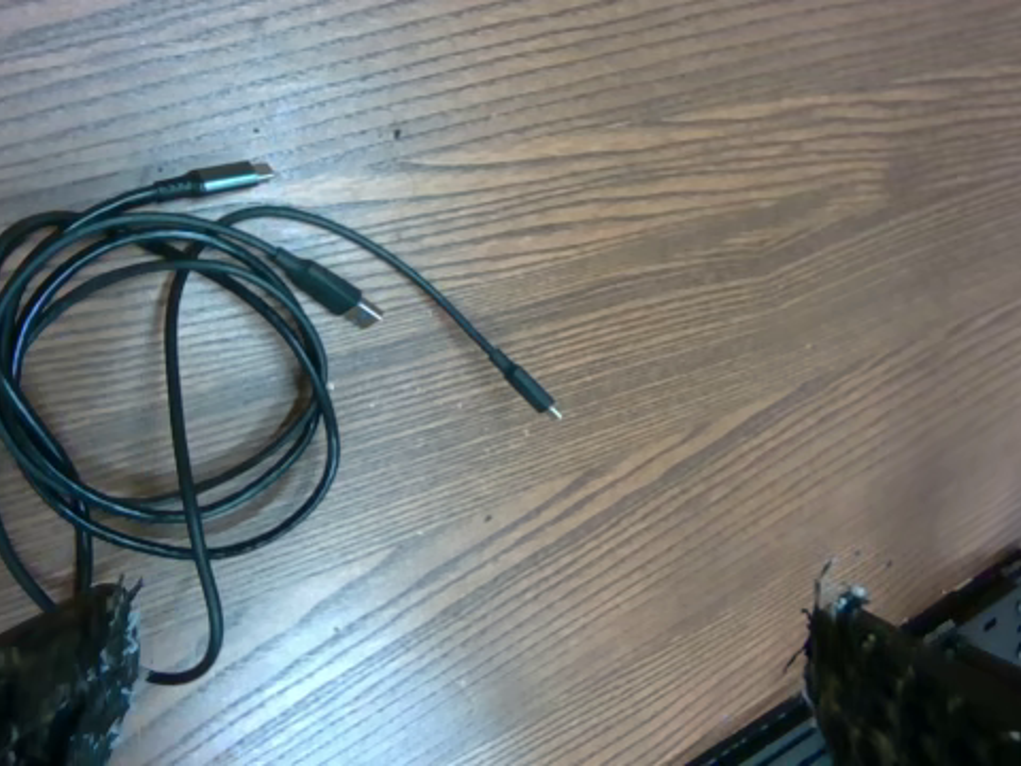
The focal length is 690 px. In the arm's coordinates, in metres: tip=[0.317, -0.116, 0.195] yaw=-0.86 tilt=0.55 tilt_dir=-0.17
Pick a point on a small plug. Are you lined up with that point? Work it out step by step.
Small plug: at (313, 277)
Where the gripper would land: (261, 411)
Error right in the picture ~ 0.020 m
Error up in the picture ~ 0.054 m
Picture right, in the arm's axes = (cos(yaw), sin(yaw)) = (cos(-0.86), sin(-0.86)) = (0.652, -0.758)
Picture up, in the arm's axes = (-sin(yaw), cos(yaw)) = (0.758, 0.652)
Move = error right * picture right + error up * picture up = 0.020 * (0.652, -0.758) + 0.054 * (0.758, 0.652) = (0.054, 0.020) m
New position = tip + move = (0.317, -0.116) + (0.054, 0.020) = (0.371, -0.096) m
Distance to move = sqrt(0.054**2 + 0.020**2) = 0.058 m
Lined up (within 0.02 m)? 0.058 >= 0.02, so no
